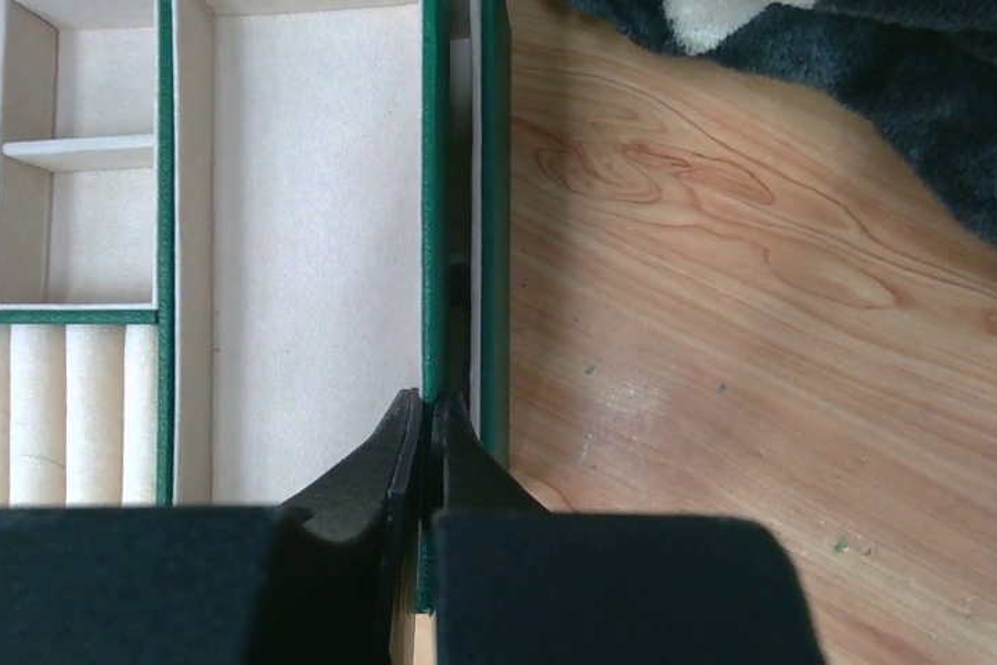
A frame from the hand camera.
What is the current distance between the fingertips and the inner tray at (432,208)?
49 mm.

